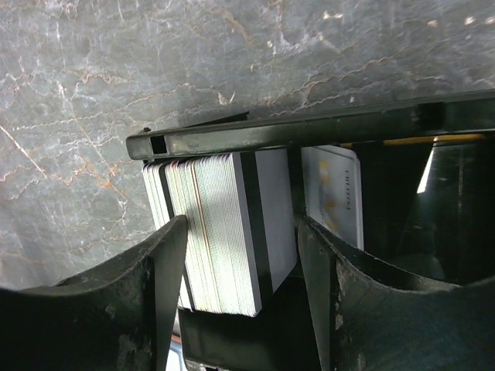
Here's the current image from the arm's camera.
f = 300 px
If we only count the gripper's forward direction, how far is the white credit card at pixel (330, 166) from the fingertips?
about 1.7 centimeters
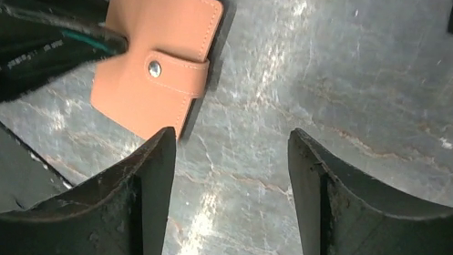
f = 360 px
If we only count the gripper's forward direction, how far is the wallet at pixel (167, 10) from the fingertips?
about 8.8 centimeters
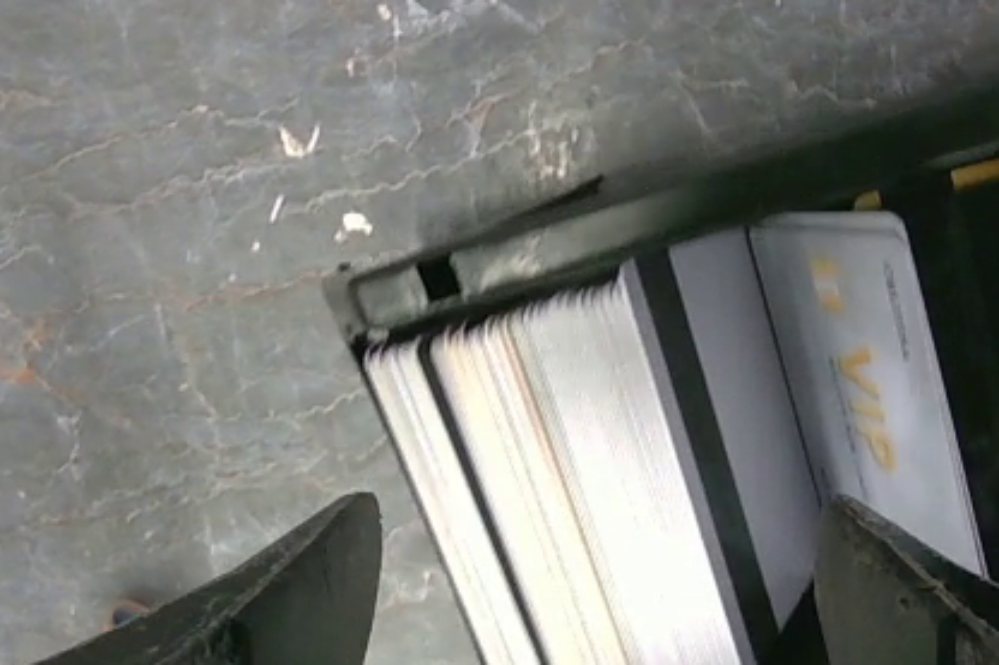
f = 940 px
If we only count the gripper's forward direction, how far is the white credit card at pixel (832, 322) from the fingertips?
about 5.4 centimeters
